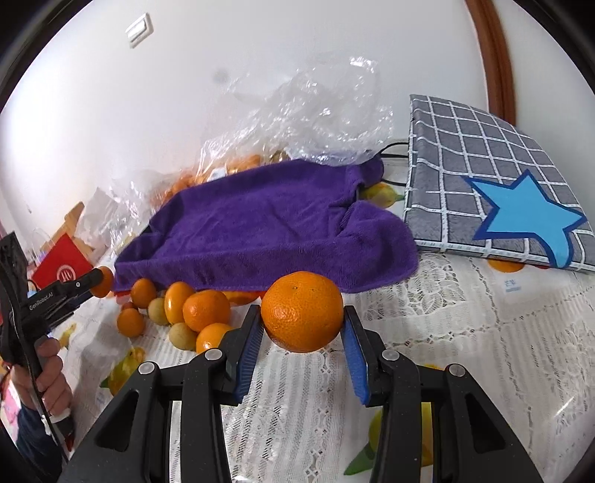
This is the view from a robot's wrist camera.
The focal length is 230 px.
the purple cloth range from camera (cm): 27.3
the biggest orange at column 302, row 305 width, estimated (cm): 4.0
depth to the biggest orange at column 302, row 305 (cm): 10.1
